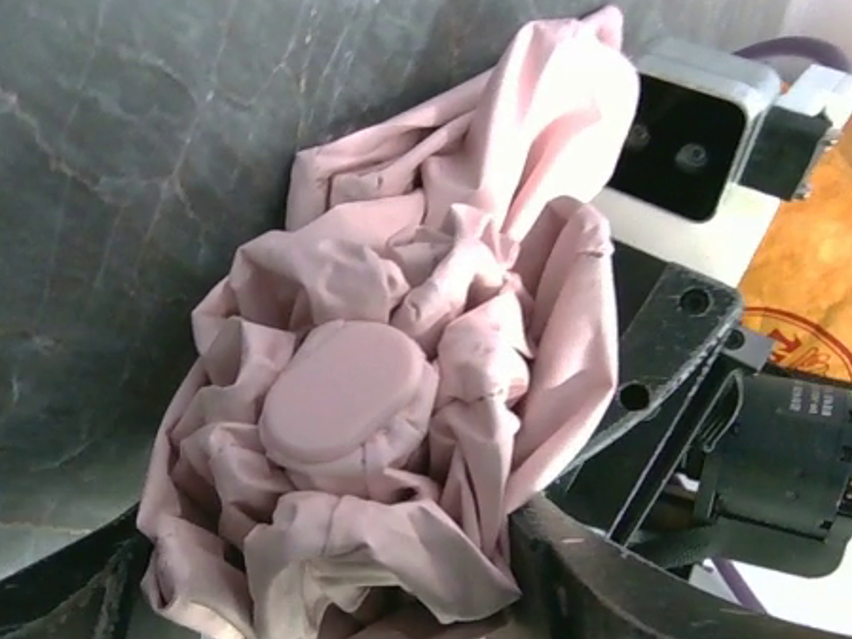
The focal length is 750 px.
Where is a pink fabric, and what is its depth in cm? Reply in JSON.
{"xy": [405, 366], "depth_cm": 11.3}
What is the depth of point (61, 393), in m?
0.118
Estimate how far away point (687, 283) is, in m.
0.209
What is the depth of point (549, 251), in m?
0.140
